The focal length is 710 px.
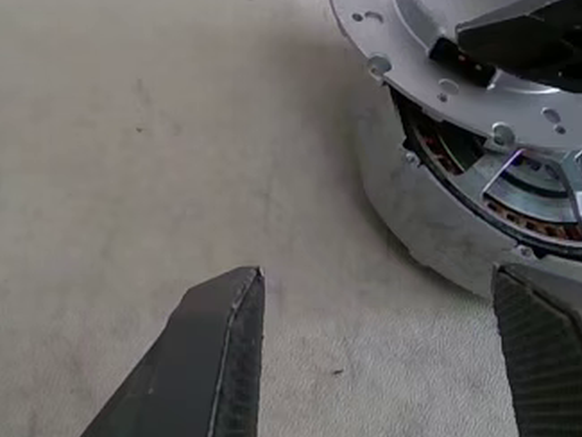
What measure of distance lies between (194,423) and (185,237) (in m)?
0.11

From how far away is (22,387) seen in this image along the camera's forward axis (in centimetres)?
14.3

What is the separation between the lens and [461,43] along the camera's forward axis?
0.547 ft

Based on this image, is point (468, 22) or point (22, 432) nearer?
point (22, 432)

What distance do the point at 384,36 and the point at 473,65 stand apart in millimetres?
24

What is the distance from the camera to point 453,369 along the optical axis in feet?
0.56

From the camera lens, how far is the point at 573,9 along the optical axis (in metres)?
0.15

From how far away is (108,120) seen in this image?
185mm

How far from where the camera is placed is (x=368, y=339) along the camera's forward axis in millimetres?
168

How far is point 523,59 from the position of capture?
15.9 cm

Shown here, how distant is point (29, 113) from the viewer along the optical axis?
0.18m

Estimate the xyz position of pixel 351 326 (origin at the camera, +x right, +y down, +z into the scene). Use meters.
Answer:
(0.015, 0.026, 0.169)

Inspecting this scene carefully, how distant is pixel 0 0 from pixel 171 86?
2.15 inches

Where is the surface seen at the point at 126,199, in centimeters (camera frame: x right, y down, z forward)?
(-4.0, -0.4, 17.3)

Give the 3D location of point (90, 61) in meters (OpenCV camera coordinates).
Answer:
(-0.055, -0.043, 0.194)

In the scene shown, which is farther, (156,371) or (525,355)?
(525,355)

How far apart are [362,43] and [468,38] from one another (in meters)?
0.03

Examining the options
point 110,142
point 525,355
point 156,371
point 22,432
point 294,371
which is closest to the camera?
point 156,371

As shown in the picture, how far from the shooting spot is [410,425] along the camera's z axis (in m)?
0.16

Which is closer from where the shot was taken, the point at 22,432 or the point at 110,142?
the point at 22,432

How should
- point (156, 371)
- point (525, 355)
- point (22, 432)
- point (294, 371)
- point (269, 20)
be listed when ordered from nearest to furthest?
point (156, 371)
point (525, 355)
point (22, 432)
point (294, 371)
point (269, 20)

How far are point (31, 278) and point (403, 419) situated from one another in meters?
0.09

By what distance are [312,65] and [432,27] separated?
5.1cm
